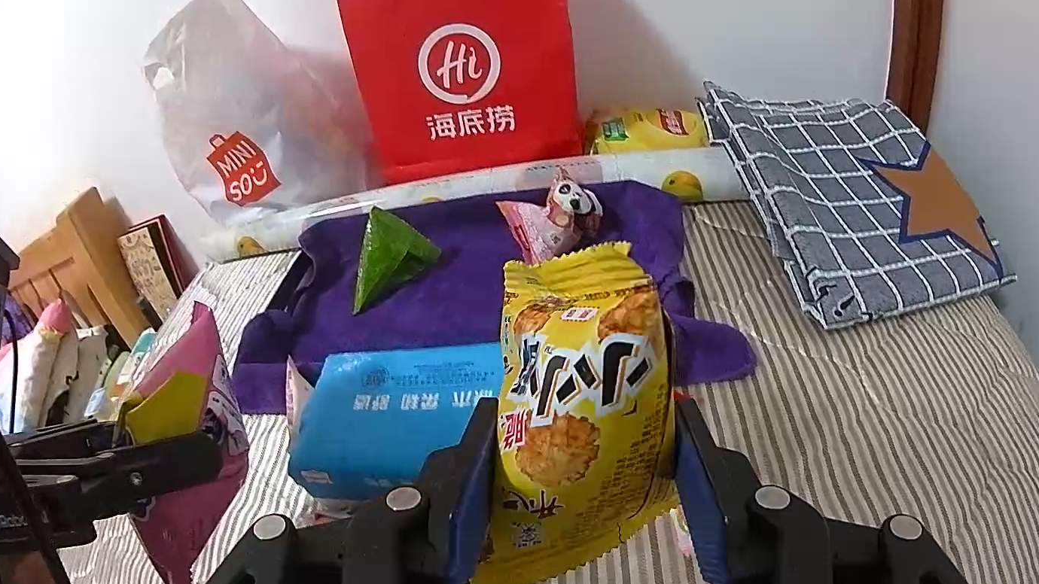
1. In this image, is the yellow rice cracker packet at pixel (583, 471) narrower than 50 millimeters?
Yes
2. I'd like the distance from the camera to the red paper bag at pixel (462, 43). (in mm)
That's 386 millimeters.
